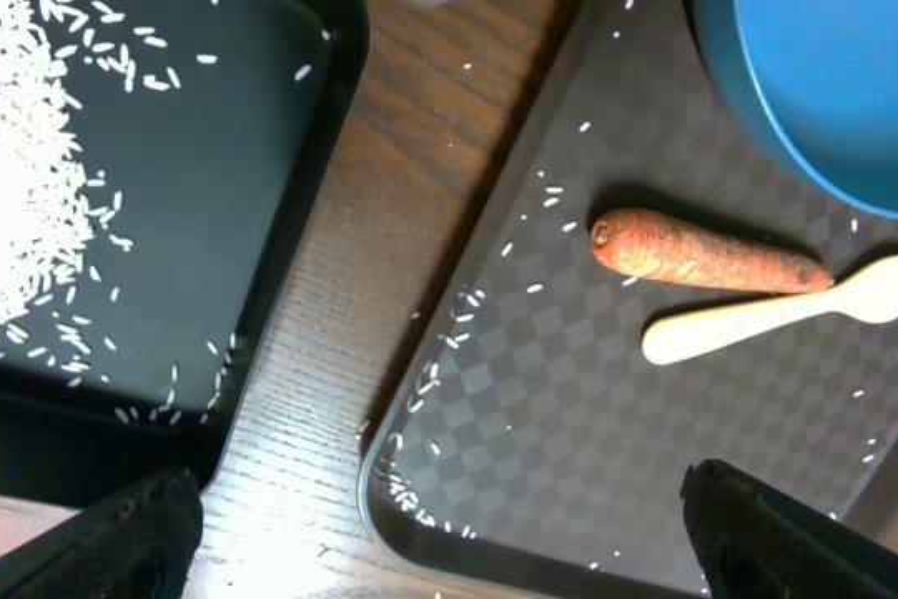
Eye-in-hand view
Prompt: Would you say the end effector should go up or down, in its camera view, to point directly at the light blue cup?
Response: up

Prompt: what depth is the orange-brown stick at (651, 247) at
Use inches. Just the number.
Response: 8.0

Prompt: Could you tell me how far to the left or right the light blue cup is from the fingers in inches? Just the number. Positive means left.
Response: -6.7

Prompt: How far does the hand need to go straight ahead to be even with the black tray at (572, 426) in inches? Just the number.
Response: 5.1

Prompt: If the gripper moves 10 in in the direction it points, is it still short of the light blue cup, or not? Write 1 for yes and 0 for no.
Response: 0

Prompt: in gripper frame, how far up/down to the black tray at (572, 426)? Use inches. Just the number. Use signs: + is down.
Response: 3.6

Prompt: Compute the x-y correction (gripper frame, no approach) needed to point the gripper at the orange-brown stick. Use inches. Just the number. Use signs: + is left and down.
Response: (-3.2, 0.0)

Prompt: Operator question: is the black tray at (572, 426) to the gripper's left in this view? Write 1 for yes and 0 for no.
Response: 0

